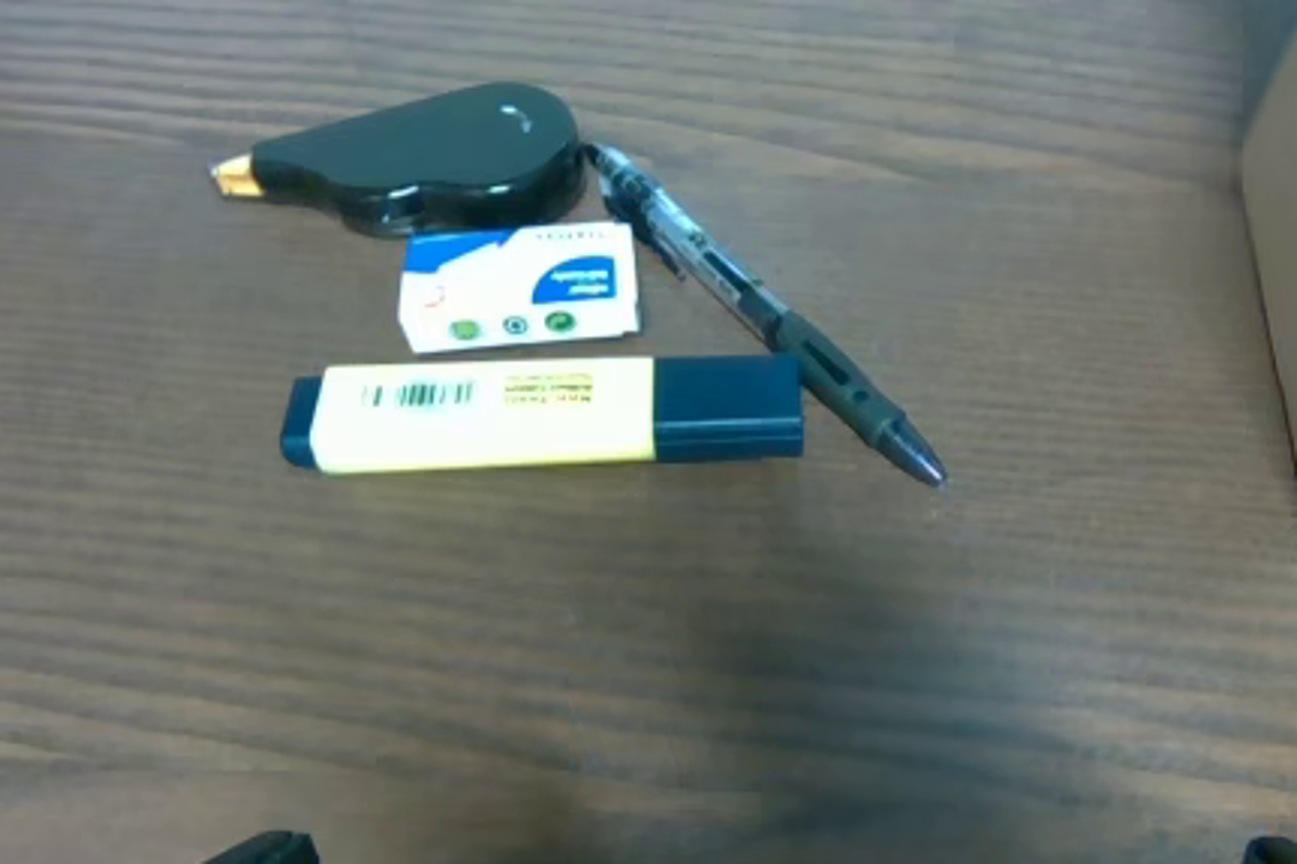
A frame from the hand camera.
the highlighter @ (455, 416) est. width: 2.5 centimeters
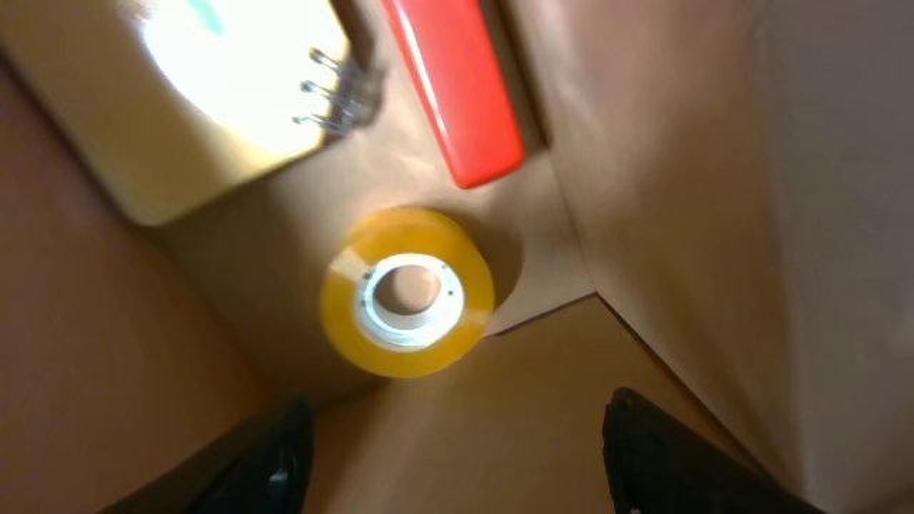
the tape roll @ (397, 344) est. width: 5.6 centimeters
